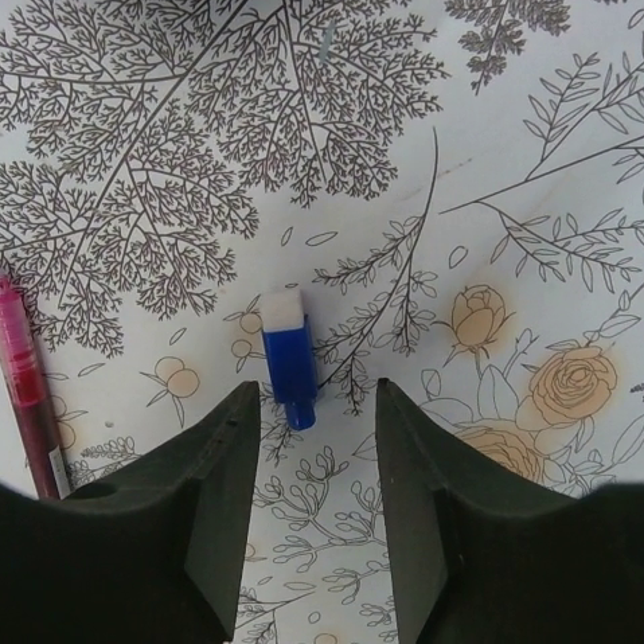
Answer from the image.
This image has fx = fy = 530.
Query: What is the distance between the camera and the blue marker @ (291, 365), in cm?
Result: 15.1 cm
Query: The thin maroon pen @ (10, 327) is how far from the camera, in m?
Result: 0.151 m
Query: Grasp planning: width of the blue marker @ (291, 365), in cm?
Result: 1.3 cm
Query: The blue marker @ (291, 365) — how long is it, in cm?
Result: 4.2 cm
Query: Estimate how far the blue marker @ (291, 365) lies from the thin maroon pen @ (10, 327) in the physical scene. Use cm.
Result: 8.2 cm
